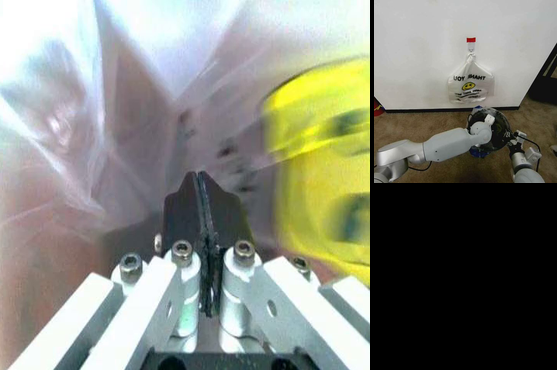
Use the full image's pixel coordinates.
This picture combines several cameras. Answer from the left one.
(1) Tell me which of the surface at (x=212, y=189) and the surface at (x=280, y=290) is more distant from the lens.
Solution: surface at (x=212, y=189)
(2) What distance separates the surface at (x=140, y=290) from the surface at (x=219, y=233) in centimetres? Round it.
Solution: 4
(3) Which of the surface at (x=191, y=227) and the surface at (x=271, y=278) is the camera farther from?
Solution: surface at (x=191, y=227)
(4) Does the surface at (x=140, y=290) appear deeper in the image than the surface at (x=219, y=233)? Write 1 for yes and 0 for no.
Solution: 0
(5) Estimate how far from the lens the surface at (x=232, y=275) is. [centimetres] Round it.
Solution: 9
(6) Can you estimate how far the surface at (x=271, y=278) is from the surface at (x=191, y=227) in centimetres? Round it.
Solution: 4
